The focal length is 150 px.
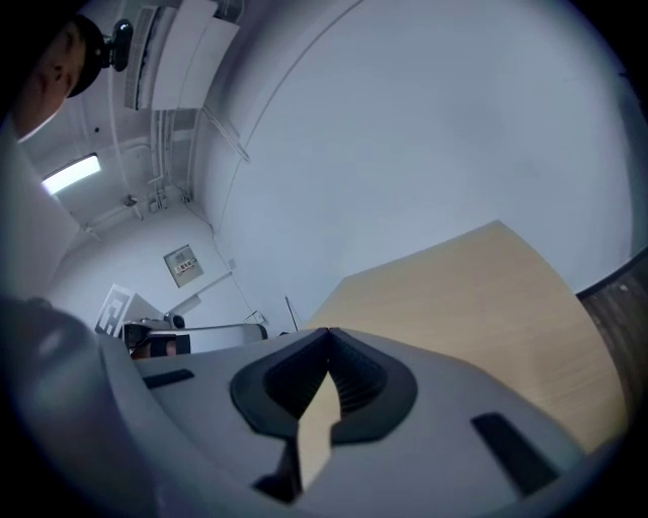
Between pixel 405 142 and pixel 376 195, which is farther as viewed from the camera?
pixel 376 195

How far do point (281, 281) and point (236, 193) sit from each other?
42.15 inches

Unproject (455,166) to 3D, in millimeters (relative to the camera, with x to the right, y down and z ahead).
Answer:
(561, -395, 487)

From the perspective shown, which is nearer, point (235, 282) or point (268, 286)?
point (268, 286)

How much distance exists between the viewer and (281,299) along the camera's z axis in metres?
1.84

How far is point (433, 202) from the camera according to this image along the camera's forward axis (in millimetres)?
613

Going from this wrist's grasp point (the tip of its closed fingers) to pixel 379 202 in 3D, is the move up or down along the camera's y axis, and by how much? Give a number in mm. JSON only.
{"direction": "up", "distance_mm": 342}

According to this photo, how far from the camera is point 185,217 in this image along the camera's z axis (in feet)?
6.70

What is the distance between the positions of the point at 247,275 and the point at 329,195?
1.82 meters

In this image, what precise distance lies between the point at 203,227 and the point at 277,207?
6.720 feet

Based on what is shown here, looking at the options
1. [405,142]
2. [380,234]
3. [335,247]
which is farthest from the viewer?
[335,247]

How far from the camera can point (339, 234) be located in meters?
0.99

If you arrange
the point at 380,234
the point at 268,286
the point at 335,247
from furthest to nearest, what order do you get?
the point at 268,286 → the point at 335,247 → the point at 380,234

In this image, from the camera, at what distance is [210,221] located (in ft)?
7.04

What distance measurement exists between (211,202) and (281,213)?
5.029 feet

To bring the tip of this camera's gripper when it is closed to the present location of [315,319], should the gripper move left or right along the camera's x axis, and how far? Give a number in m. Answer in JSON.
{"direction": "left", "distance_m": 0.050}

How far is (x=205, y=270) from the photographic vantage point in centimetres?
210.4

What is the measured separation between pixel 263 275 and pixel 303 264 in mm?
784

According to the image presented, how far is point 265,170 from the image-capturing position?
1.07m

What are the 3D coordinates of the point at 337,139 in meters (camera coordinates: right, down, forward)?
(0.063, -0.639, 0.704)

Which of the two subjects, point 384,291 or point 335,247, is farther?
point 335,247

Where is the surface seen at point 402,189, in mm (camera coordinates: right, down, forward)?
(374, -331, 668)

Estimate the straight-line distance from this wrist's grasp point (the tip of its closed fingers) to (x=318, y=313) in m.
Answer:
0.77

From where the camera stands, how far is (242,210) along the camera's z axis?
1470 mm

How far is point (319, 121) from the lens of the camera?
69.6 centimetres

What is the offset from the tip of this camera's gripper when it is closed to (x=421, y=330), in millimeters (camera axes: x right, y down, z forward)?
(262, 142, 239)

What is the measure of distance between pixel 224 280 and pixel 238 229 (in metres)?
1.12
